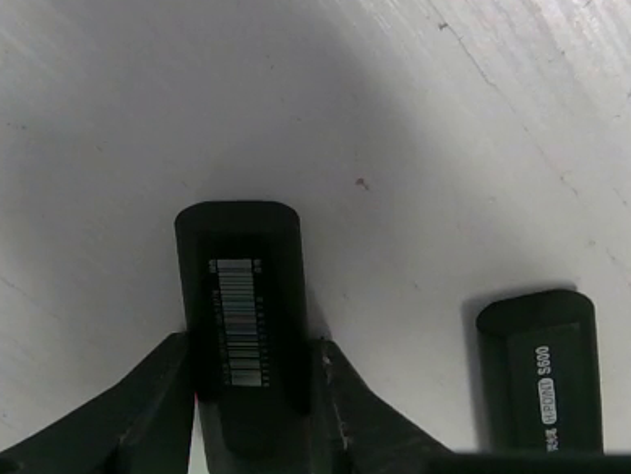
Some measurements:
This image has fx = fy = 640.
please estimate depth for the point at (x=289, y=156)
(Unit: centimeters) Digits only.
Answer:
12
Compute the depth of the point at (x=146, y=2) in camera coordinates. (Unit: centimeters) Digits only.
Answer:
10
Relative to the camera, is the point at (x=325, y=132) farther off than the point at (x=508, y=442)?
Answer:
no
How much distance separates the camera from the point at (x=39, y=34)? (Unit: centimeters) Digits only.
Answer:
11
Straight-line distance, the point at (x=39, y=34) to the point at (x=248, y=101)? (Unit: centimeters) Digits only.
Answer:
4
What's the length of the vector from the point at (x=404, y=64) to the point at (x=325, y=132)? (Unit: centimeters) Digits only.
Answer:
2
